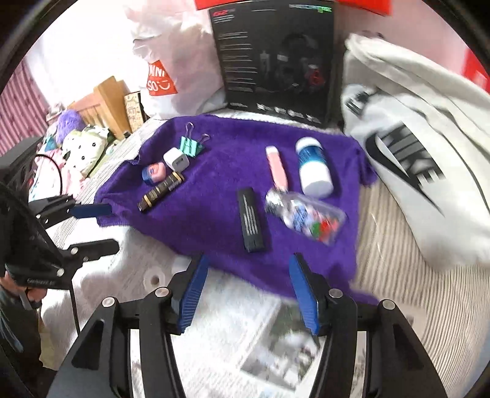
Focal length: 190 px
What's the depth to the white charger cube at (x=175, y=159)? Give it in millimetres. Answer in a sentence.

The depth of the white charger cube at (x=175, y=159) is 252 mm.

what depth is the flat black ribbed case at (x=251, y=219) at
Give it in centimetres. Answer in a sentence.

From the lens, the flat black ribbed case at (x=251, y=219) is about 20.0 cm away.

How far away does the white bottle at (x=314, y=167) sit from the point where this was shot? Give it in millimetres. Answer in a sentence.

In this image, the depth of the white bottle at (x=314, y=167) is roughly 200 mm.

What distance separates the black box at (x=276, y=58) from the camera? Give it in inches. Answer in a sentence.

In this image, the depth of the black box at (x=276, y=58) is roughly 8.9 in.

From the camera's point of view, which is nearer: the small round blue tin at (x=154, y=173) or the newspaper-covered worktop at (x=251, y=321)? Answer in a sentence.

From the camera's viewpoint, the closer of the small round blue tin at (x=154, y=173) and the newspaper-covered worktop at (x=251, y=321) is the newspaper-covered worktop.

